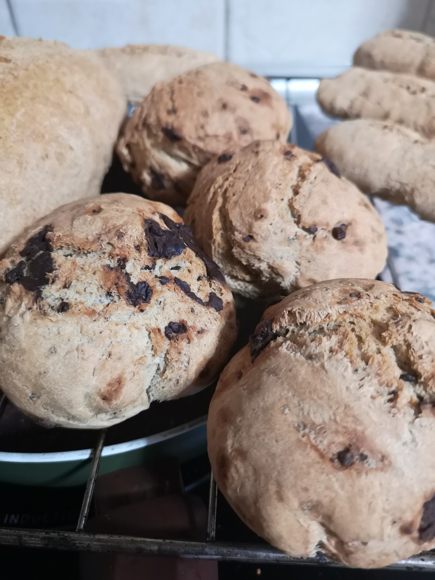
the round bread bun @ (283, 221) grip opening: 8.6cm
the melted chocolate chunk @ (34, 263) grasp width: 1.5cm
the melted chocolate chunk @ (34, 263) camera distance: 22.5cm
